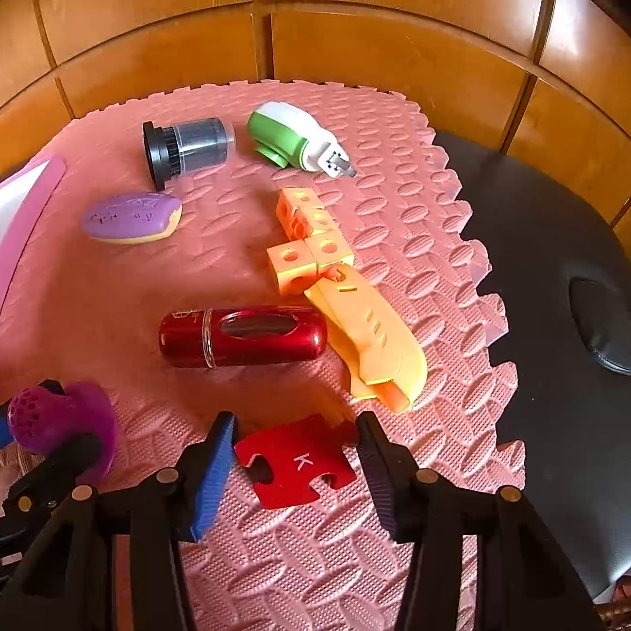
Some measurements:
Operator: Ignore everything else; how wide is the red cylinder? Give it in mm.
Robot: 23 mm
Operator: Compute the depth of the red cylinder in camera coordinates. Give it in mm.
Robot: 118 mm
Operator: I need the length of the red cylinder. Give it in mm.
Robot: 71 mm
Operator: Where along the depth axis is the purple toy at <135, 218>, counting from the camera? Give it in mm.
Robot: 149 mm
